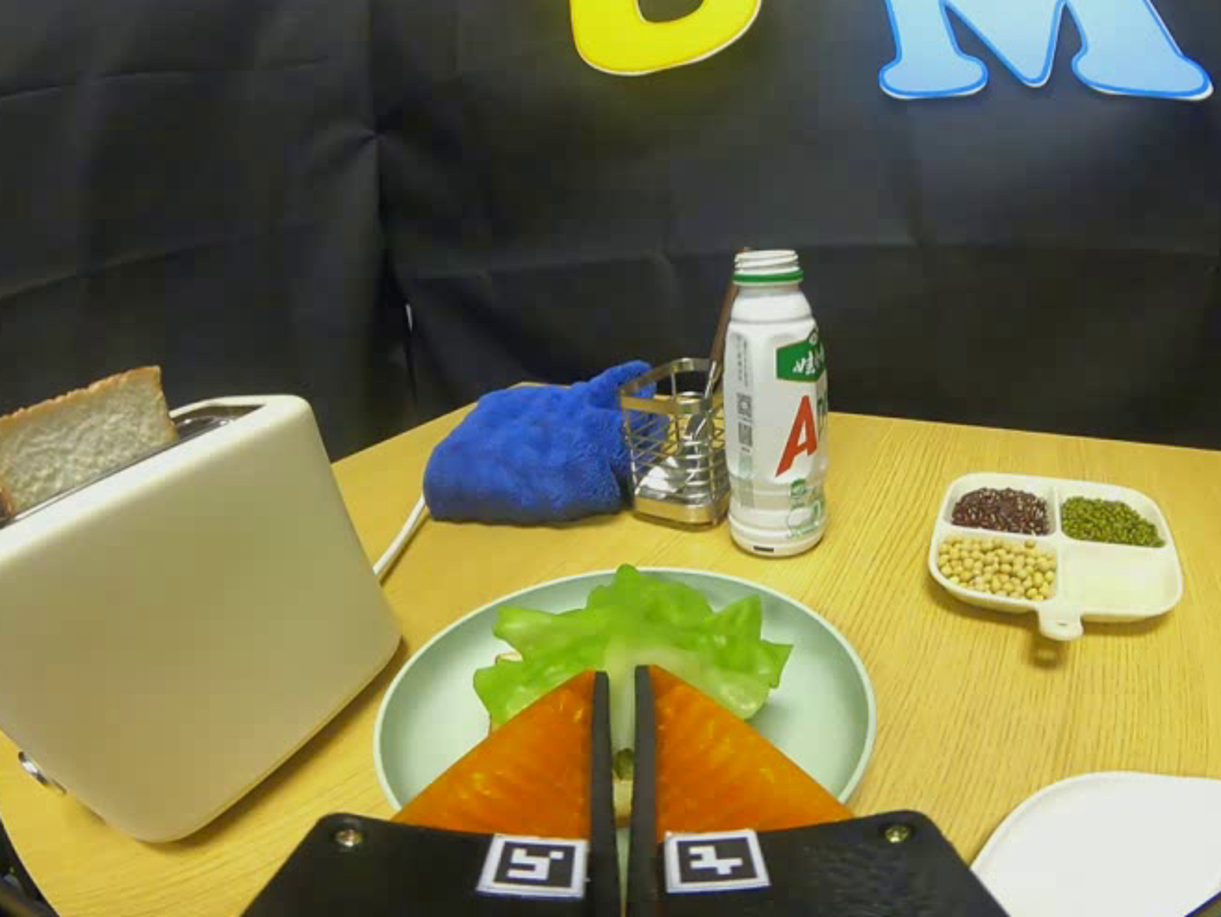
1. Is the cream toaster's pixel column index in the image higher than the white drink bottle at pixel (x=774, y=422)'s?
no
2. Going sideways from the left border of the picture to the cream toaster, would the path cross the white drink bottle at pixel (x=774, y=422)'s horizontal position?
no
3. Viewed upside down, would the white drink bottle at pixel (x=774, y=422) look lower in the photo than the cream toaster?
yes
